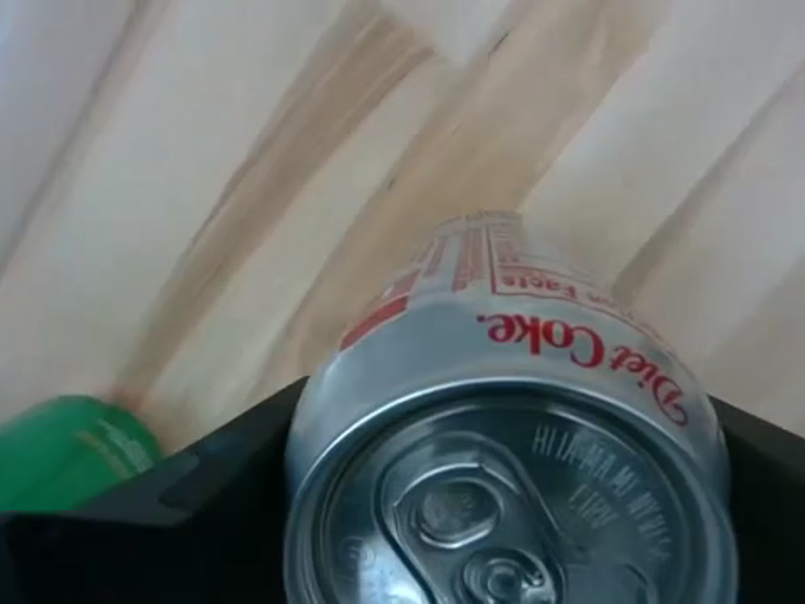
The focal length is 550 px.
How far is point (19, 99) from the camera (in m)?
0.189
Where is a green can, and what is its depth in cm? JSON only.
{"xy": [74, 445], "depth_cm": 18.7}
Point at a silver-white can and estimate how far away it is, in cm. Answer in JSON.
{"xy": [507, 463], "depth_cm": 6.7}
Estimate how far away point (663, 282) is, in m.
0.195
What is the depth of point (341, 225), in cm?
19.5
